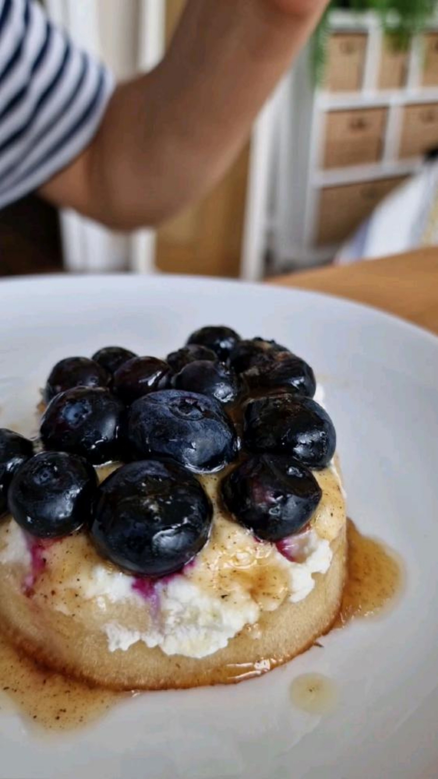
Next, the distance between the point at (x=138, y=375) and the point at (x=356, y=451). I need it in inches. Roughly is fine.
2 inches.
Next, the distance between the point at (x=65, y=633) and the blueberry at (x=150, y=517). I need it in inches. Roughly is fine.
1 inch.
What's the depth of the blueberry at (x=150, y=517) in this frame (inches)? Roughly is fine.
6 inches.
